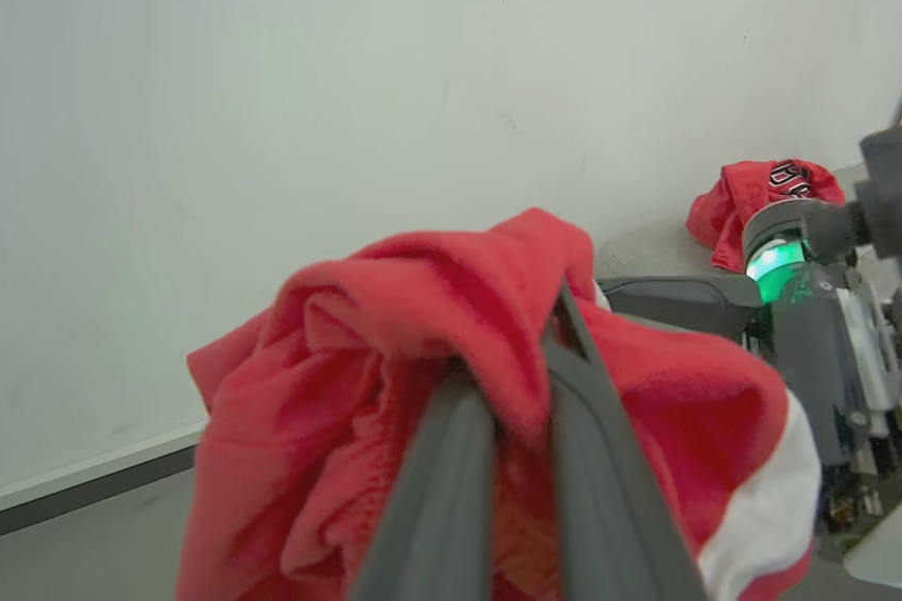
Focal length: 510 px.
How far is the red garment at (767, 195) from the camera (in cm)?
52.9
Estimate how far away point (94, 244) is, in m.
0.521
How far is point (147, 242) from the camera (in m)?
0.550
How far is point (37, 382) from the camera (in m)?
0.540
